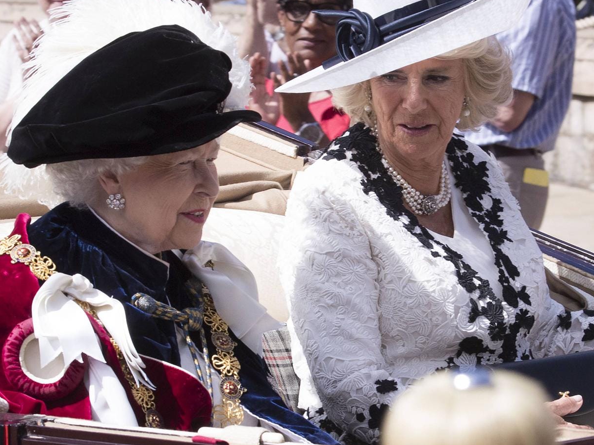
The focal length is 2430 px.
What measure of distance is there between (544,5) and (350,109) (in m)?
3.28

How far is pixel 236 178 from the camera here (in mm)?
6679

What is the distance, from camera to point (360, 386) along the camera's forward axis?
181 inches

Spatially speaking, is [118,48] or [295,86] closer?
[118,48]

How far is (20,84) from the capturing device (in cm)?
742

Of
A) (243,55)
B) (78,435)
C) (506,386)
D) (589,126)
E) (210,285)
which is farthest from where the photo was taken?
(589,126)

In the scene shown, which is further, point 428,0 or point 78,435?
point 428,0

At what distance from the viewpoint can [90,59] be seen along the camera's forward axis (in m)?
4.23

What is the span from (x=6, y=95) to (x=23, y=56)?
27cm

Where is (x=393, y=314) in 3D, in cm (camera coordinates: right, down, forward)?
(19, 18, 479)

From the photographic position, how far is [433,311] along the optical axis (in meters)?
4.77

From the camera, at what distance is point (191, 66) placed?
4.26 meters

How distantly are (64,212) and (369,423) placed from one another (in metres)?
0.75

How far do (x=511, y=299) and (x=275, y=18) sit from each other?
4.74 meters

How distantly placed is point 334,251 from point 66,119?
0.81m

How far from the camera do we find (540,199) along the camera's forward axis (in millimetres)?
8774

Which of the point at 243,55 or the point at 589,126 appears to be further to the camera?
the point at 589,126

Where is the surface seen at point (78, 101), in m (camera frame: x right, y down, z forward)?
(-0.37, -0.21, 4.11)

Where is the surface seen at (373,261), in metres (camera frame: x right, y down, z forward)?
(0.15, 0.08, 4.82)

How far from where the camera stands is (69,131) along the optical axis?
4.07m

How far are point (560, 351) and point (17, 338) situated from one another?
1.65m

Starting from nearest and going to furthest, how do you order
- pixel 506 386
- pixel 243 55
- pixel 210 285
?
pixel 506 386, pixel 210 285, pixel 243 55

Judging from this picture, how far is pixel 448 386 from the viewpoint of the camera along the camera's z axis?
2.22 meters
